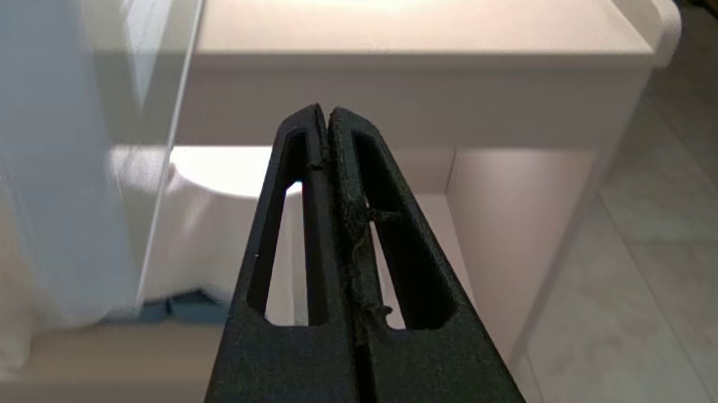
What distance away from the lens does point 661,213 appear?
170.8 centimetres

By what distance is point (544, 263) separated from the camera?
722 mm

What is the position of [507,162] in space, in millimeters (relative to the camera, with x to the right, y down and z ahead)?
(175, -47, 824)

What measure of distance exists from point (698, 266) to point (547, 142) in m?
1.201

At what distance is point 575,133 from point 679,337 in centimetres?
105.4

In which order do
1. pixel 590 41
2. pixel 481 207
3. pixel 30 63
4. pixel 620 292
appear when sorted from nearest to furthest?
pixel 30 63 → pixel 590 41 → pixel 481 207 → pixel 620 292

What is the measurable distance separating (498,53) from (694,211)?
1.413 metres

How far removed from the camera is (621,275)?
155.7cm

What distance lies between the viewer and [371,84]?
51.7 centimetres

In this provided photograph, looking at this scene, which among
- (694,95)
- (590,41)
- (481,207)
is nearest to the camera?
(590,41)

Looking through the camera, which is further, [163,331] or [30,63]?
[163,331]

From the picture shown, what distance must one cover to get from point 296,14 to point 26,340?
0.580 m

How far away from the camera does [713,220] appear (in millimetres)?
1715

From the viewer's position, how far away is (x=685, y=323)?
1.494 metres

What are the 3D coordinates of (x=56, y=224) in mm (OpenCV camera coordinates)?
(-115, 9, 238)

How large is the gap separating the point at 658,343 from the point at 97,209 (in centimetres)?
142.3

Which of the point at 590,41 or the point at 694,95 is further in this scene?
the point at 694,95

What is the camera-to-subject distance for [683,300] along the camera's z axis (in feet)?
5.027

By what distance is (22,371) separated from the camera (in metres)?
0.806

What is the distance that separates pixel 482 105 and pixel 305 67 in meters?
0.148

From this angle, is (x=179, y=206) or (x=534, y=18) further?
(x=179, y=206)

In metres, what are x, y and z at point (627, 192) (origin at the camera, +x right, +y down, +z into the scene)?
(0.657, -0.024, 1.743)

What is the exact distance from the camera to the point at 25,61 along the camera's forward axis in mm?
191
